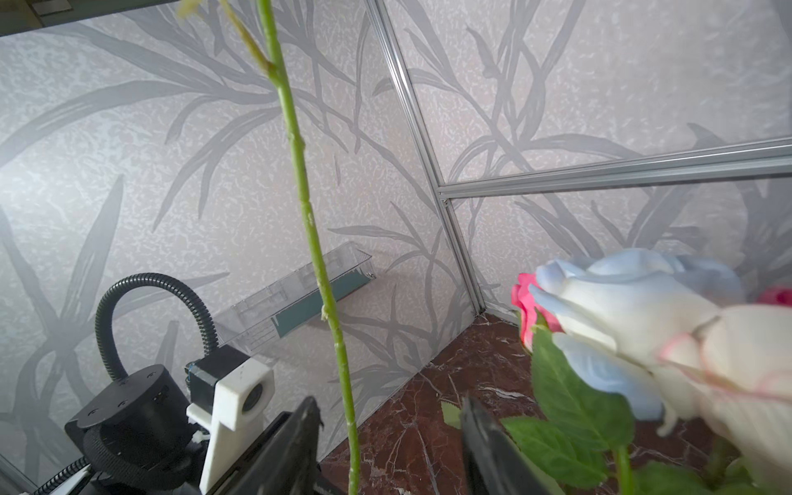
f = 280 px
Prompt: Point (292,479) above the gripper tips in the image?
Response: no

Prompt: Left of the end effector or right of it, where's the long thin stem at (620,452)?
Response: right

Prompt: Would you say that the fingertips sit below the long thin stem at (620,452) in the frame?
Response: no

